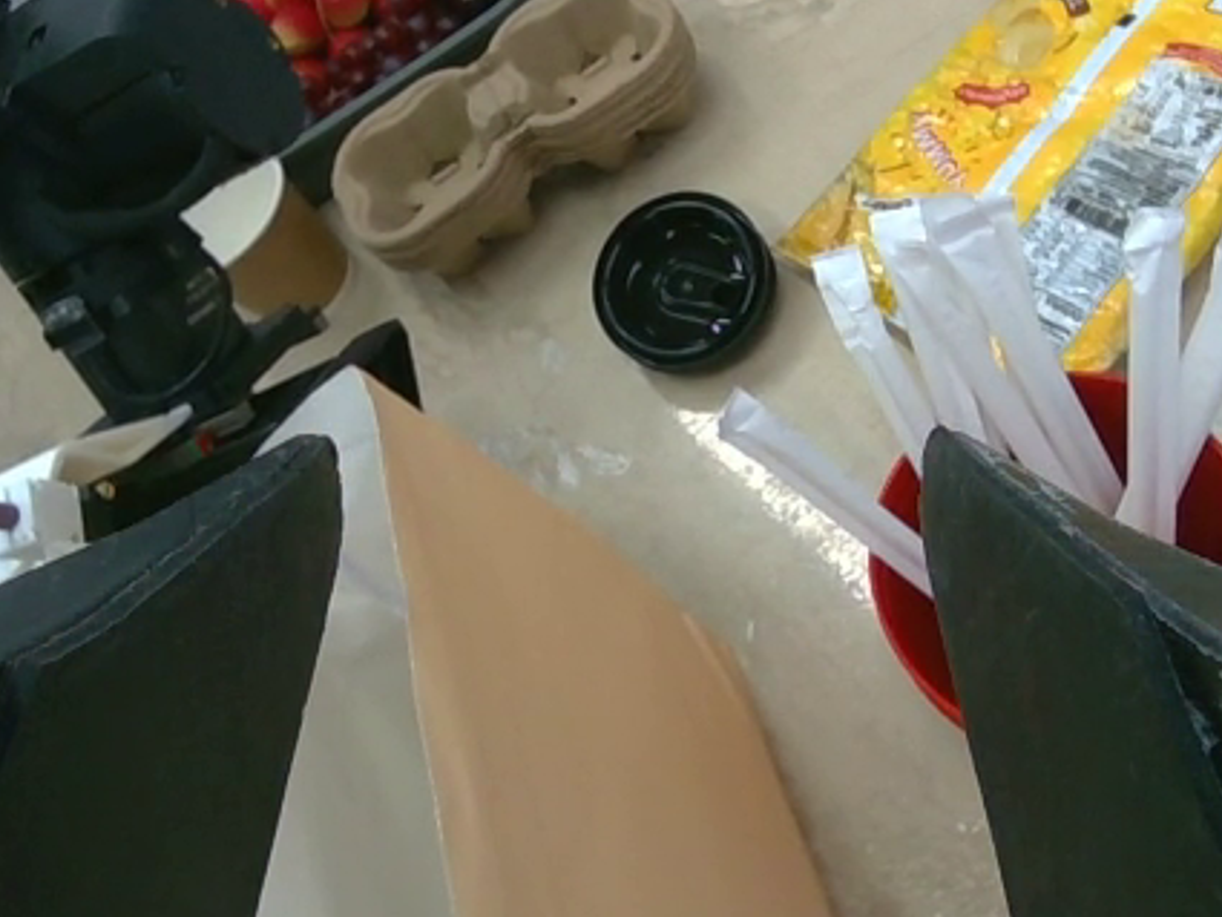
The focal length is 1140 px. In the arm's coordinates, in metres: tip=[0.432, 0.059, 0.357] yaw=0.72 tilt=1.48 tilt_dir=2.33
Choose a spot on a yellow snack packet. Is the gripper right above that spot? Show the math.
Yellow snack packet: pixel (1142, 73)
Going straight down, the gripper lands at: (1010, 846)
Gap right in the image ≈ 0.117 m
Gap up in the image ≈ 0.305 m
Image right, in the arm's axes = (cos(yaw), sin(yaw)) = (cos(0.72), sin(0.72)) = (0.752, 0.659)
Image up, in the arm's axes = (-sin(yaw), cos(yaw)) = (-0.659, 0.752)
Move = gap right · image right + gap up · image up = 0.117 · (0.752, 0.659) + 0.305 · (-0.659, 0.752) = (-0.113, 0.306) m
Target = tip + move = (0.432, 0.059) + (-0.113, 0.306) = (0.319, 0.365) m
Distance to move = √((-0.113)² + 0.306²) = 0.326 m
Lined up (within 0.02 m)? 0.326 ≥ 0.02, so no
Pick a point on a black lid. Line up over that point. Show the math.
Black lid: pixel (682, 271)
Going straight down, the gripper lands at: (1010, 846)
Gap right in the image ≈ -0.110 m
Gap up in the image ≈ 0.269 m
Image right, in the arm's axes = (cos(yaw), sin(yaw)) = (cos(0.72), sin(0.72)) = (0.752, 0.659)
Image up, in the arm's axes = (-sin(yaw), cos(yaw)) = (-0.659, 0.752)
Move = gap right · image right + gap up · image up = -0.110 · (0.752, 0.659) + 0.269 · (-0.659, 0.752) = (-0.260, 0.130) m
Target = tip + move = (0.432, 0.059) + (-0.260, 0.130) = (0.172, 0.189) m
Distance to move = √((-0.260)² + 0.130²) = 0.291 m
Lined up to begin with (within 0.02 m)? 0.291 ≥ 0.02, so no
